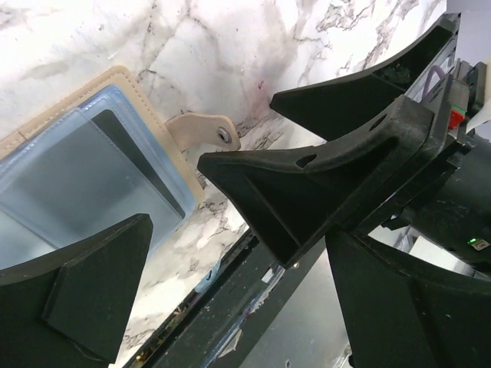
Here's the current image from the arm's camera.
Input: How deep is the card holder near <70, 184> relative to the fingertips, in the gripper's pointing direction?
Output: approx. 1.1 cm
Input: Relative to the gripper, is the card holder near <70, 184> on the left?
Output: yes
